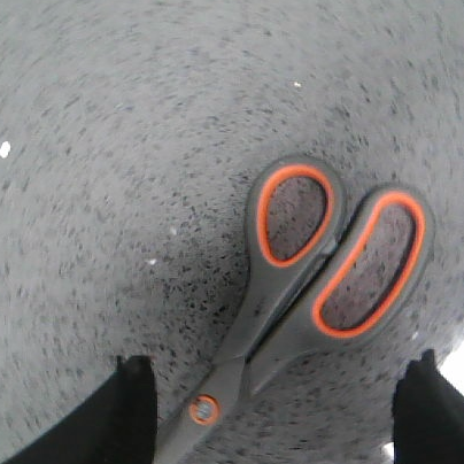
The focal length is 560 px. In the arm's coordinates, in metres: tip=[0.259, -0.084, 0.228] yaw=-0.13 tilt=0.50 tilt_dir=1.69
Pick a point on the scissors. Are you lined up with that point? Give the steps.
Scissors: at (280, 326)
Where the gripper would land: (307, 358)
Offset right in the picture ≈ -0.011 m
Offset up in the picture ≈ 0.012 m
Picture right, in the arm's axes = (cos(yaw), sin(yaw)) = (cos(-0.13), sin(-0.13)) = (0.992, -0.130)
Picture up, in the arm's axes = (-sin(yaw), cos(yaw)) = (0.130, 0.992)
Move = offset right · picture right + offset up · picture up = -0.011 · (0.992, -0.130) + 0.012 · (0.130, 0.992) = (-0.009, 0.013) m
Target = tip + move = (0.259, -0.084) + (-0.009, 0.013) = (0.250, -0.071) m
Length of the move = √((-0.009)² + 0.013²) = 0.016 m
Lined up (within 0.02 m)? 0.016 < 0.02, so yes
